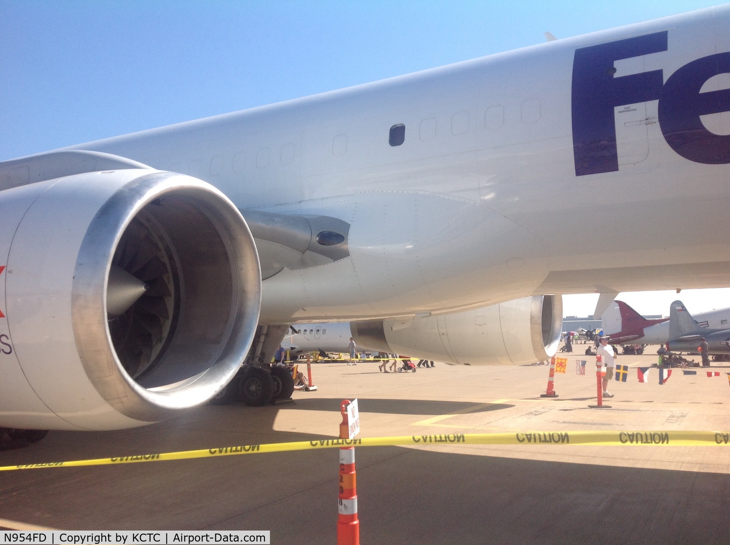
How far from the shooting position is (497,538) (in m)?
3.52

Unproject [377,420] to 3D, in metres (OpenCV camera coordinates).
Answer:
(0.17, 2.00, 7.98)

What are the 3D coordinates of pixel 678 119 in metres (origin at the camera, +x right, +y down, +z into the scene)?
(2.38, -1.16, 4.48)

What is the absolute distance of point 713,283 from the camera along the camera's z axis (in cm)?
537

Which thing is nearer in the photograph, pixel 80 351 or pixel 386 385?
pixel 80 351

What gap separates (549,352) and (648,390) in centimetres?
566

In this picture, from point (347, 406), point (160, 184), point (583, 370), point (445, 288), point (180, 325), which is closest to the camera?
point (347, 406)

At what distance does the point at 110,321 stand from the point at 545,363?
2416 centimetres

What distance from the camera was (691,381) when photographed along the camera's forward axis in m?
14.8

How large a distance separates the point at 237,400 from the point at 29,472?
4353mm

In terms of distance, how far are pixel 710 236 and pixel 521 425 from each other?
3770mm

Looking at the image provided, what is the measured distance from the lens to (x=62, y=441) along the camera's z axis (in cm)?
683

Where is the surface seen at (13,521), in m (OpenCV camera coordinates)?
(-2.37, 1.68, 3.98)

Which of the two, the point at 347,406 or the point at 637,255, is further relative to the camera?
the point at 637,255

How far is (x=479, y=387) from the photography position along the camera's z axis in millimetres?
13258

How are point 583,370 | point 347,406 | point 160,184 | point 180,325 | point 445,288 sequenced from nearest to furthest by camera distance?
1. point 347,406
2. point 160,184
3. point 180,325
4. point 445,288
5. point 583,370

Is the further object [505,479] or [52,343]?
[505,479]

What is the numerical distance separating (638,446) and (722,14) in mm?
4115

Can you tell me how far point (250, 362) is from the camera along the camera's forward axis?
938cm

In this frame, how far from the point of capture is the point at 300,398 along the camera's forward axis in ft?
36.6

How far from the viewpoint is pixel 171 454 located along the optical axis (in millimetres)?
3312

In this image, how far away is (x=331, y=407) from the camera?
9625 millimetres

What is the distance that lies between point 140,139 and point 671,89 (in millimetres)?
6162
